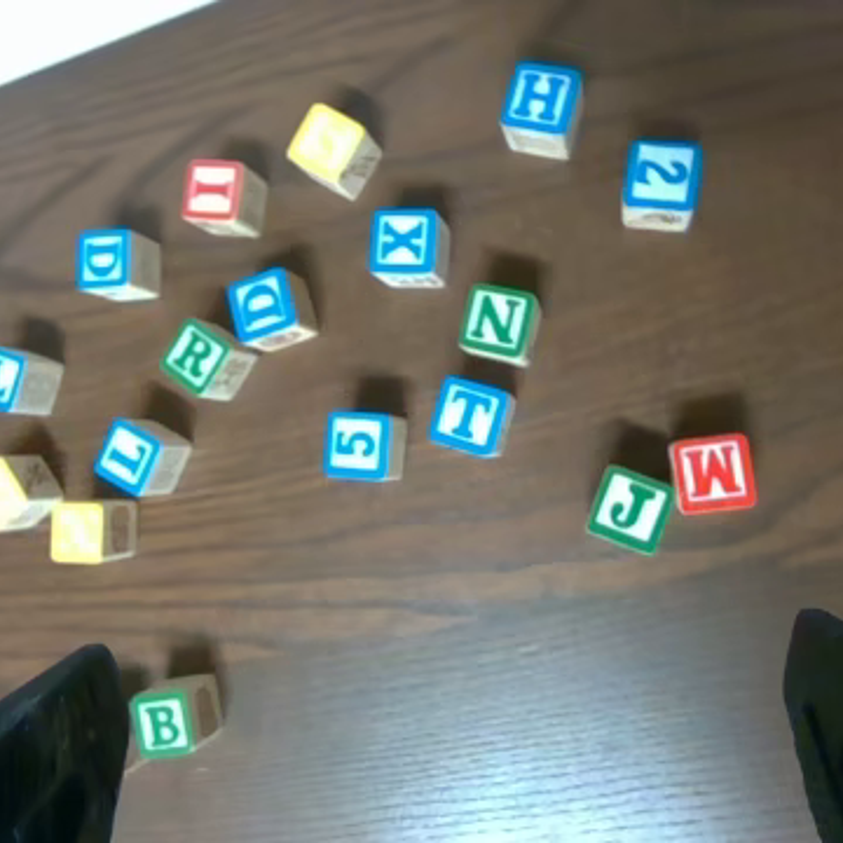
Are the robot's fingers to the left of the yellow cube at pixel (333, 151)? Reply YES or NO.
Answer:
NO
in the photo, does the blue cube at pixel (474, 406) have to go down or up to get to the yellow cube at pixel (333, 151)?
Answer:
up
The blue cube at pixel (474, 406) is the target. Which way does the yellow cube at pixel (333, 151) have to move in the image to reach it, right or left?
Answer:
right
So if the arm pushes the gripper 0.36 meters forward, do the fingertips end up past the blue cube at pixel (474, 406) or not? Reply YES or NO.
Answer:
YES
